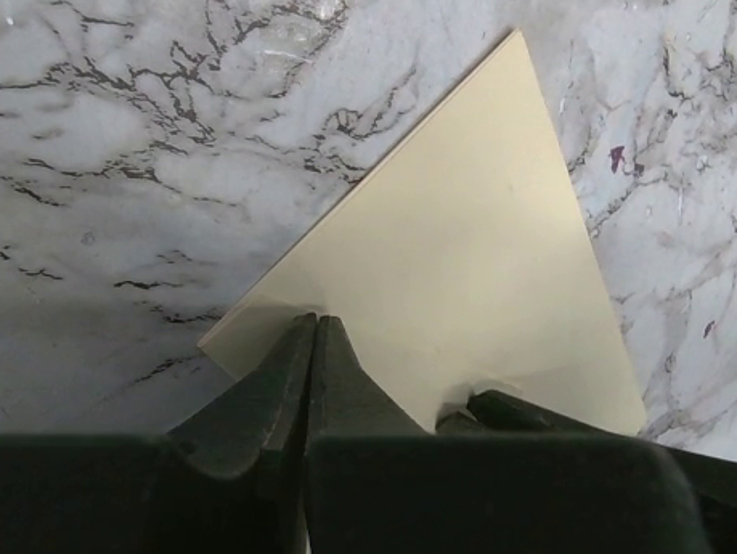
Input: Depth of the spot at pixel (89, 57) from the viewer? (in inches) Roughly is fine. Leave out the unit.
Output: 4
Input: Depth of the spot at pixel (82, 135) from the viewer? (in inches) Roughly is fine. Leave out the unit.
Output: 4
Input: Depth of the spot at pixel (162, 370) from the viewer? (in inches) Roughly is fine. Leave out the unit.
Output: 5
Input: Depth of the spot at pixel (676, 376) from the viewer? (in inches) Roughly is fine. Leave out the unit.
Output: 12
